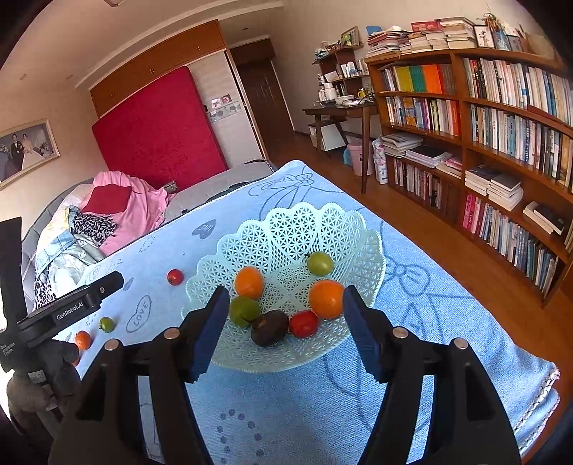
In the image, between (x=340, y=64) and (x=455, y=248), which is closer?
(x=455, y=248)

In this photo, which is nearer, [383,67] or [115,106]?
[383,67]

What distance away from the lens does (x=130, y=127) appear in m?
2.33

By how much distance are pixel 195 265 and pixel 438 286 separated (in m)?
0.36

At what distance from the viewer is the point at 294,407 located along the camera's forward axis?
0.14 meters

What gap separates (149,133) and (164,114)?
1.115ft

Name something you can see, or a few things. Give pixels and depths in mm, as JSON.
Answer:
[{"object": "red tomato", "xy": [303, 323], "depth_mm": 186}, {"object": "pale green lattice basket", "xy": [322, 229], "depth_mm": 275}, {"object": "dark brown fruit", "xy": [269, 327], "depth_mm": 190}]

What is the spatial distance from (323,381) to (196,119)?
3.15 meters

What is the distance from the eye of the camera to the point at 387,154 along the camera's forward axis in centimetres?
154.6

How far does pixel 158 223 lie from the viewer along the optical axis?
1.58 meters

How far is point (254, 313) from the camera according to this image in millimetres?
217

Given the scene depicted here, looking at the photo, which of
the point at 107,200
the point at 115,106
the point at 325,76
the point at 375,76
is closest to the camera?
the point at 375,76

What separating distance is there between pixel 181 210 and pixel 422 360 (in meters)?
1.86

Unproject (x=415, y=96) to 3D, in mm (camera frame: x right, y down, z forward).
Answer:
(849, -890, 1018)

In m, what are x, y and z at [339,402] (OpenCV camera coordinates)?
(0.044, 0.134, 0.134)

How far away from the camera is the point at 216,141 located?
2808 mm

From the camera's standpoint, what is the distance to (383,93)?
1.27 meters

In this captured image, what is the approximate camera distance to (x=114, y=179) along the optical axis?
1662mm
